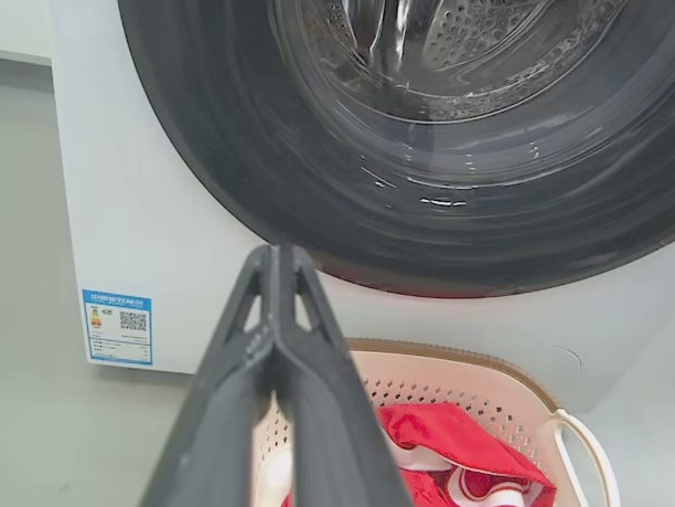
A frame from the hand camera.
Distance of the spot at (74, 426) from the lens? 52.0 cm.
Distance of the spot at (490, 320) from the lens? 53.5 cm.
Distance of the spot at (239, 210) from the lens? 40.8 cm.
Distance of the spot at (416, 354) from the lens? 51.4 cm.
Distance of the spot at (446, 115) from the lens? 43.2 cm.
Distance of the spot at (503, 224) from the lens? 43.7 cm.
